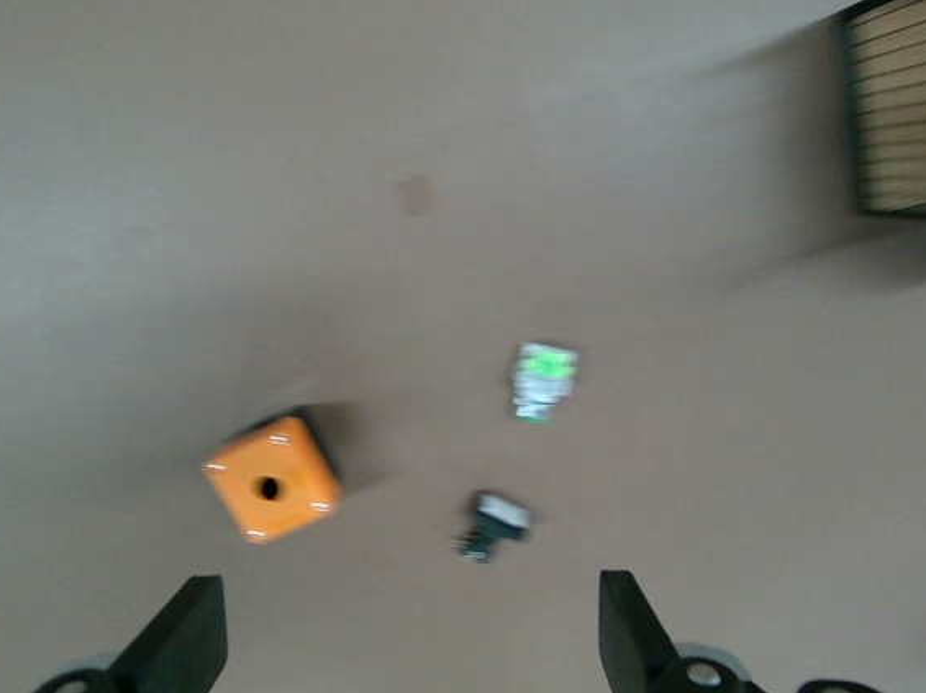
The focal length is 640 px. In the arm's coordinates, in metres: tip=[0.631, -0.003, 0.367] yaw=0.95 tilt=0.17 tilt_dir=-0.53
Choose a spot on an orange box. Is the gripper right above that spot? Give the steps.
Orange box: at (271, 482)
Going straight down, the gripper lands at: (435, 305)
Gap right in the picture ≈ -0.136 m
Gap up in the picture ≈ -0.130 m
Picture right, in the arm's axes = (cos(yaw), sin(yaw)) = (cos(0.95), sin(0.95)) = (0.582, 0.813)
Picture up, in the arm's axes = (-sin(yaw), cos(yaw)) = (-0.813, 0.582)
Move = gap right × picture right + gap up × picture up = -0.136 × (0.582, 0.813) + (-0.130) × (-0.813, 0.582) = (0.027, -0.186) m
Goal = tip + move = (0.631, -0.003) + (0.027, -0.186) = (0.658, -0.189) m
Length of the move = √(0.027² + (-0.186)²) = 0.188 m
Lined up (within 0.02 m)? 0.188 ≥ 0.02, so no
